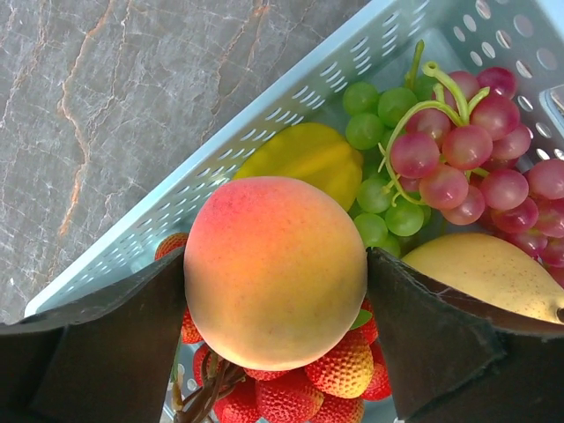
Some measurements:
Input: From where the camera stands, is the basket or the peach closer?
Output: The peach.
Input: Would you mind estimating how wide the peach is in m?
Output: Approximately 0.065 meters.
